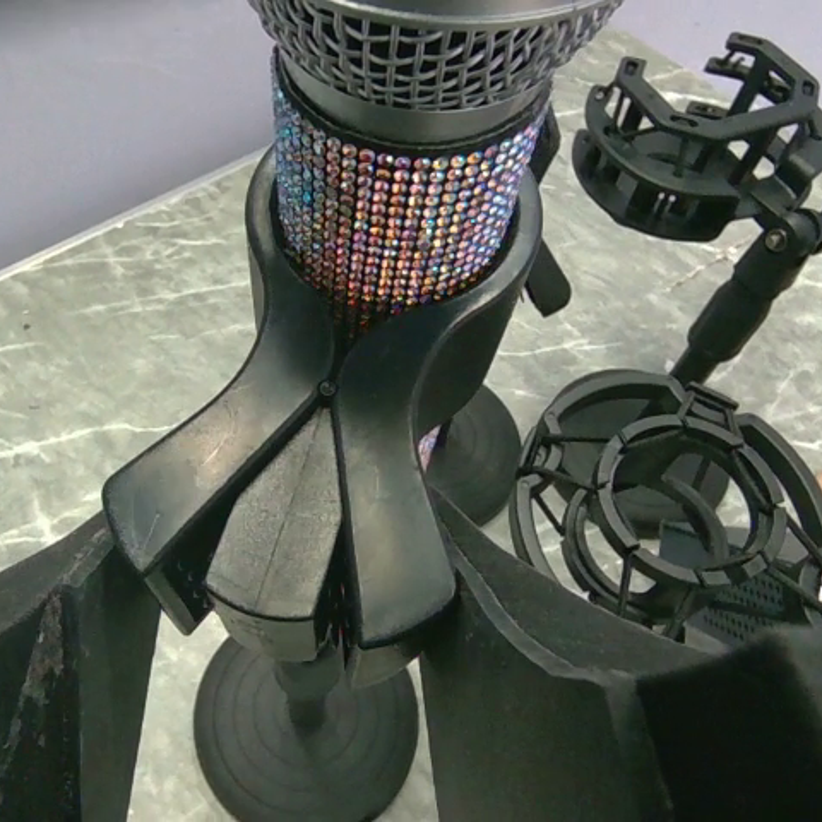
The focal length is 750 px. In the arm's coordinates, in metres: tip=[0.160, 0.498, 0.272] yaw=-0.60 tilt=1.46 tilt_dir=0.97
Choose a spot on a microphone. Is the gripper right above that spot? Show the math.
Microphone: at (411, 81)
Spot straight below the gripper: (287, 500)
Gap right in the picture ≈ 0.017 m
Gap up in the picture ≈ 0.003 m
Picture right, in the arm's axes = (cos(yaw), sin(yaw)) = (cos(-0.60), sin(-0.60)) = (0.825, -0.565)
Picture up, in the arm's axes = (-sin(yaw), cos(yaw)) = (0.565, 0.825)
Move = gap right × picture right + gap up × picture up = 0.017 × (0.825, -0.565) + 0.003 × (0.565, 0.825) = (0.016, -0.007) m
New position = tip + move = (0.160, 0.498) + (0.016, -0.007) = (0.176, 0.491) m
Length of the move = √(0.016² + (-0.007)²) = 0.017 m
Lined up (within 0.02 m)? 0.017 < 0.02, so yes
